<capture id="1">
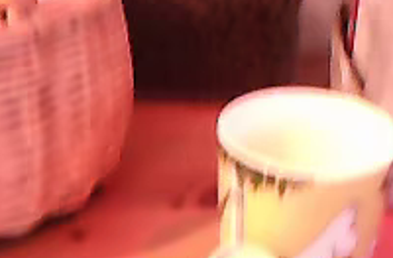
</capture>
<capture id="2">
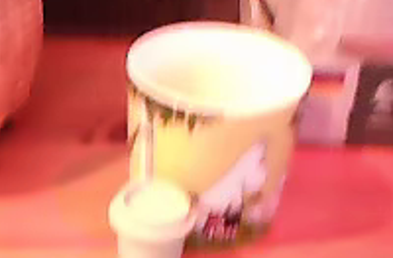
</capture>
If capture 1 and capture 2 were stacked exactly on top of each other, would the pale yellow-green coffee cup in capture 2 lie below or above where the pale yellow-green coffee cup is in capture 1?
above

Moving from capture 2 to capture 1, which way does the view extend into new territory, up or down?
up

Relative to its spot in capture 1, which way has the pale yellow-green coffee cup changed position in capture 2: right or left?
left

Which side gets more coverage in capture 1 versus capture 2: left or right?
left

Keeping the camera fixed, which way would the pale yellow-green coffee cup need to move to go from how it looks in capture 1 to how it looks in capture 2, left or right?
left

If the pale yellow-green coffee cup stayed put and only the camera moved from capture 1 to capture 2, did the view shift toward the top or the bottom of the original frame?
the bottom

